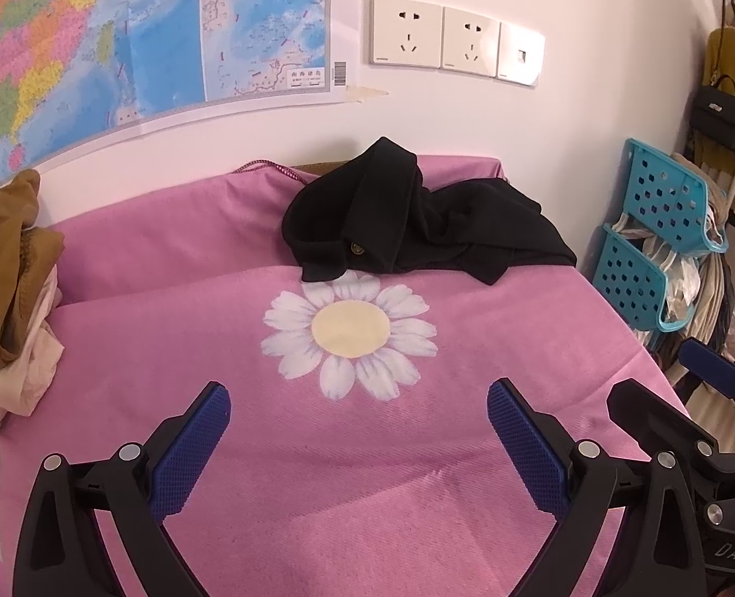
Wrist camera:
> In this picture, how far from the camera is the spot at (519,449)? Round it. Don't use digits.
Eight centimetres.
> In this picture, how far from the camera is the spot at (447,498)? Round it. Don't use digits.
Sixteen centimetres.
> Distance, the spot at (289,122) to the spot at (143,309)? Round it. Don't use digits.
Twenty-four centimetres.
